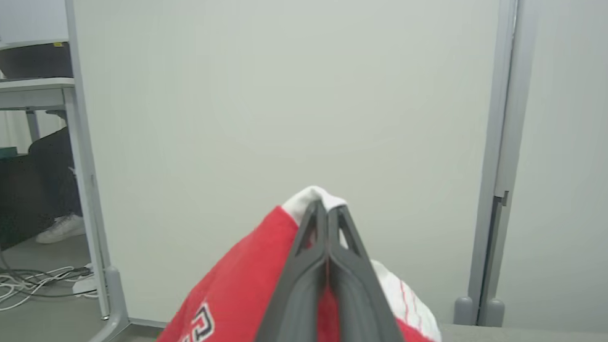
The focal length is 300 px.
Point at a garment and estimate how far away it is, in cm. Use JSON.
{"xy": [50, 149], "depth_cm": 140.3}
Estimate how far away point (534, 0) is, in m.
0.55
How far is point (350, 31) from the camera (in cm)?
61.3
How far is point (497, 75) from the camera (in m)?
0.59
